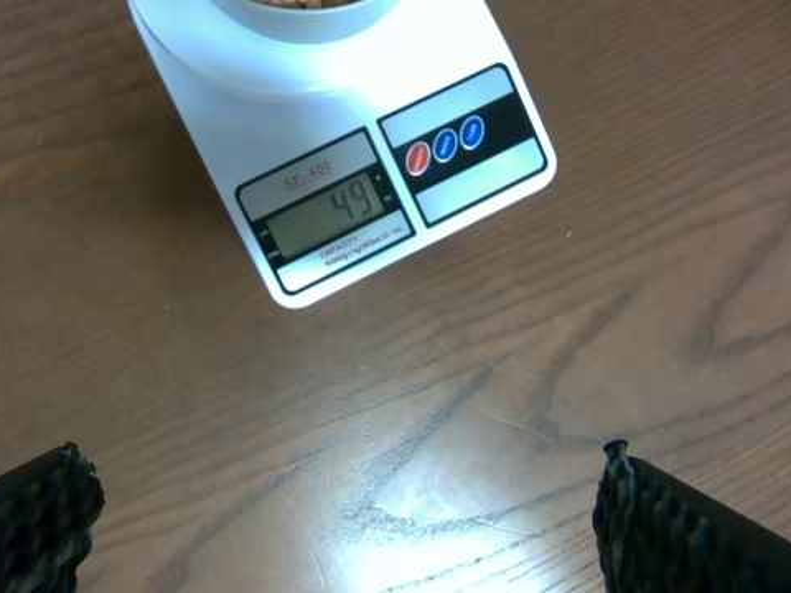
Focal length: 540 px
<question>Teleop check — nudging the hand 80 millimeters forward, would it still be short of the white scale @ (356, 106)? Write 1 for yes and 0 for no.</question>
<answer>1</answer>
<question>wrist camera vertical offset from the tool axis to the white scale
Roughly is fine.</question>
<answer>43 millimeters up.</answer>
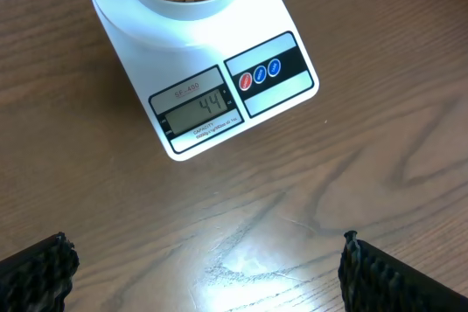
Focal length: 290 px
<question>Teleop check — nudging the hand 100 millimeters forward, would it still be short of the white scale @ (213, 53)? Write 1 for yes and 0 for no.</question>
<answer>1</answer>
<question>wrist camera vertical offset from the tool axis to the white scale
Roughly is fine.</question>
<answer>43 millimeters up.</answer>
